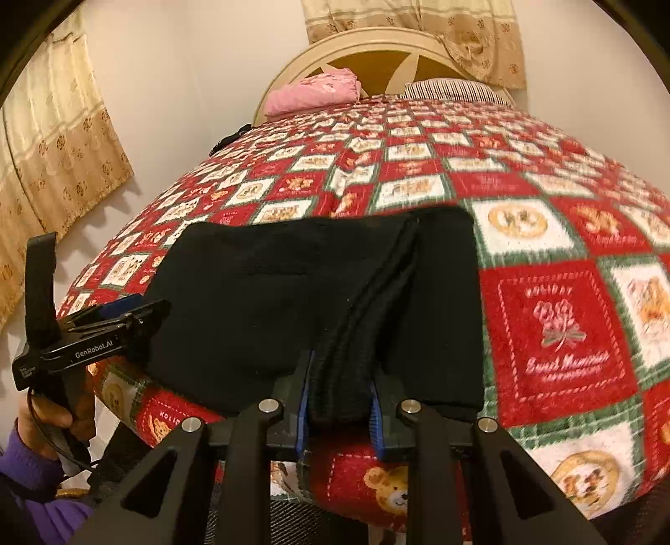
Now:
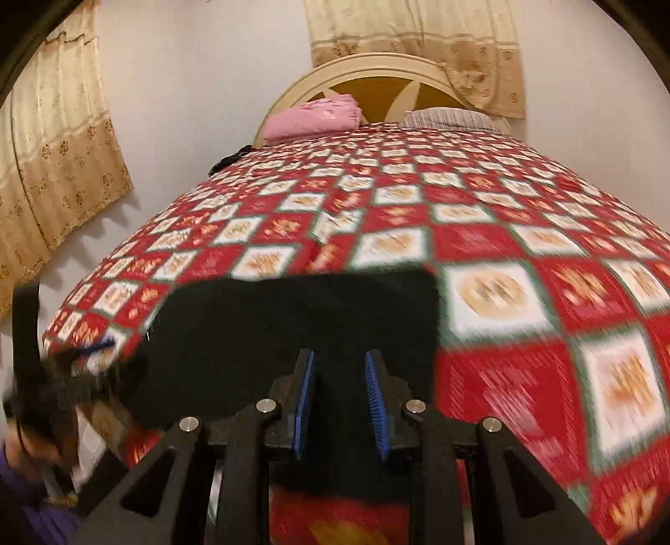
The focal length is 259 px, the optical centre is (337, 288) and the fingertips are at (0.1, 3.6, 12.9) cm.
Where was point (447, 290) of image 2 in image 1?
[475, 218]
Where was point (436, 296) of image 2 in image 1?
[467, 223]
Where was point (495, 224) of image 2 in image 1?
[510, 172]
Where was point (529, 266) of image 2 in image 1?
[549, 202]
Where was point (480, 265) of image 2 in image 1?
[503, 200]
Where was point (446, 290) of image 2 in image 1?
[474, 217]
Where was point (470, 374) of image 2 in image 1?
[510, 286]
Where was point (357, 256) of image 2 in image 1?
[378, 199]
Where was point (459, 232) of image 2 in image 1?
[477, 177]
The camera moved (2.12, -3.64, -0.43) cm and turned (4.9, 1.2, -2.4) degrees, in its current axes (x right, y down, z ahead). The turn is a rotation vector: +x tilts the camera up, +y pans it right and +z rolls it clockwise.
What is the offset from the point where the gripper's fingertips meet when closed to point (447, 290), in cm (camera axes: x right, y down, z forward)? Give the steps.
In image 1: (475, 218)
Lens distortion: too large to triangulate
Depth by eye ≈ 19.0 cm
Right of the camera ≈ 8.5 cm
Down from the camera ≈ 0.2 cm
From the fingertips = (right, down, depth) - fingertips = (8.5, 0.2, 19.0) - (0.1, 3.6, 12.9) = (8.4, -3.4, 6.1) cm
Between the fingers? no
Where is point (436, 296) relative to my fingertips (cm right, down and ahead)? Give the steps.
In image 1: (467, 223)
Lens distortion: too large to triangulate
Depth by eye ≈ 18.6 cm
Right of the camera ≈ 7.5 cm
Down from the camera ≈ 0.6 cm
From the fingertips = (right, down, depth) - fingertips = (7.5, 0.6, 18.6) - (0.1, 3.6, 12.9) = (7.4, -3.0, 5.7) cm
Between the fingers? no
